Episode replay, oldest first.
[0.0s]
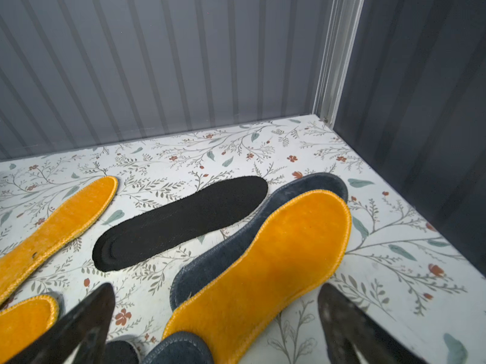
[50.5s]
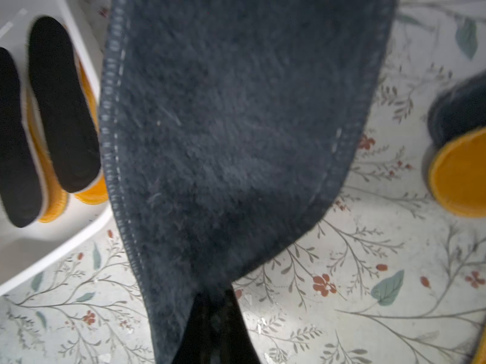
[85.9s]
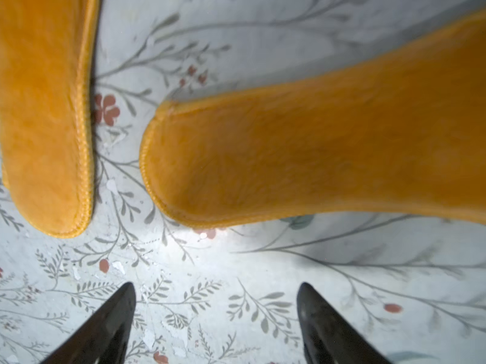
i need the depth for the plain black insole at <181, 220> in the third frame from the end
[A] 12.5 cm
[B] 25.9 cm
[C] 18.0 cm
[B]

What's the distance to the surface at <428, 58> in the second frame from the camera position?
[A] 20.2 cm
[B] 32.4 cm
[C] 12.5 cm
[A]

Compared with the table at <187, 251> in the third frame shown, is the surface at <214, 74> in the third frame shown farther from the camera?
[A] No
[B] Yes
[A]

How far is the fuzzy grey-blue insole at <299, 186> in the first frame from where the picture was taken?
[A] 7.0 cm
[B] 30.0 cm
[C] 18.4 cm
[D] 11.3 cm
[B]

